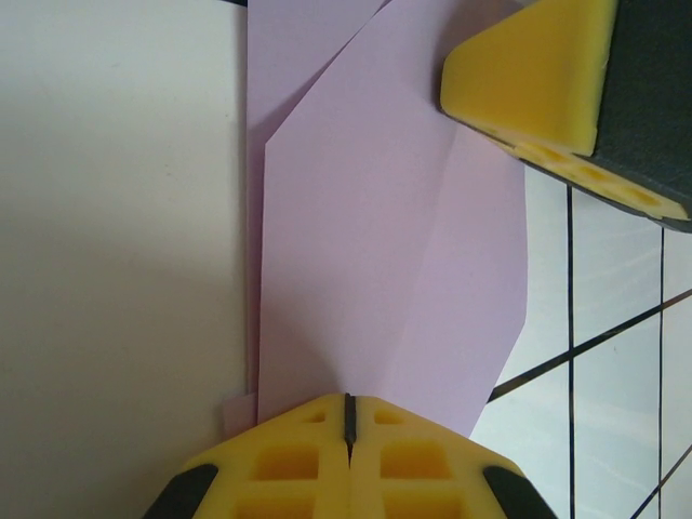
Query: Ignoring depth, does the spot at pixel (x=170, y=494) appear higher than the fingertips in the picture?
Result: no
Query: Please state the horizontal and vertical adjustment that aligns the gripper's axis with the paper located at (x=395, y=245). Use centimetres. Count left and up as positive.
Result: -1.1, 2.9
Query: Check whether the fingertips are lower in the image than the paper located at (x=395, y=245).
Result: yes
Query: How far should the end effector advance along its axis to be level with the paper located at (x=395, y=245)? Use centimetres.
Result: 2.7
